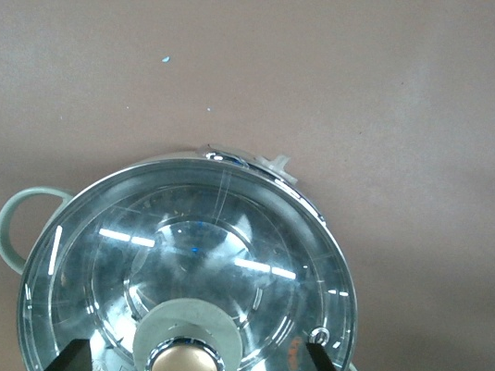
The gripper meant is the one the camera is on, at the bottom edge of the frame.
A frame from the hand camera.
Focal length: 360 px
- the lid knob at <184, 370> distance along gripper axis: 3 cm
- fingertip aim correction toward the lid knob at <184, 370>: left 1 cm, down 2 cm
